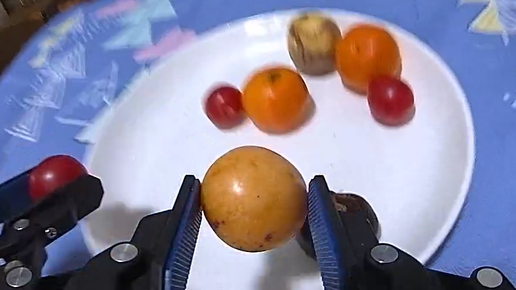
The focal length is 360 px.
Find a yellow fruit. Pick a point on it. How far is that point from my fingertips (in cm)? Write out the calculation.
Where the fingertips would meet: at (258, 194), depth ≈ 12.9 cm
Yellow fruit: at (254, 197), depth ≈ 11.0 cm
Ahead = object depth − fingertip depth = 11.0 − 12.9 = -1.9 cm
Right of the fingertips ≈ -0.2 cm
Down from the fingertips ≈ -0.4 cm
Straight-line distance = √(ahead² + right² + down²) = √((-1.9)² + (-0.2)² + (-0.4)²) = 2.0 cm
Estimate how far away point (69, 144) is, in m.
0.334
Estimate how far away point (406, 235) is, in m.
0.163
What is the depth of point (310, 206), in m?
0.117
